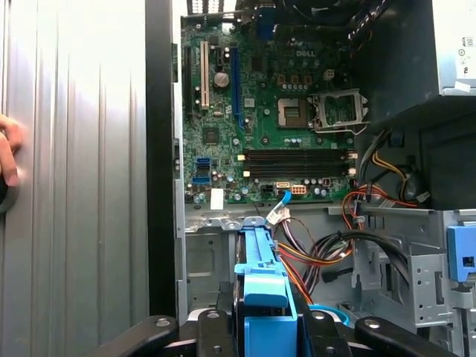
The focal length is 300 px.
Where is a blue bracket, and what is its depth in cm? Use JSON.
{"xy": [460, 236], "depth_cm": 24.6}
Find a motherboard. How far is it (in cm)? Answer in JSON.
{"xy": [270, 105], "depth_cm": 39.3}
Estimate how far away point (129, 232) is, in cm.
38.1
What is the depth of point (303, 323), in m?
0.110
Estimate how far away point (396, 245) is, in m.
0.317
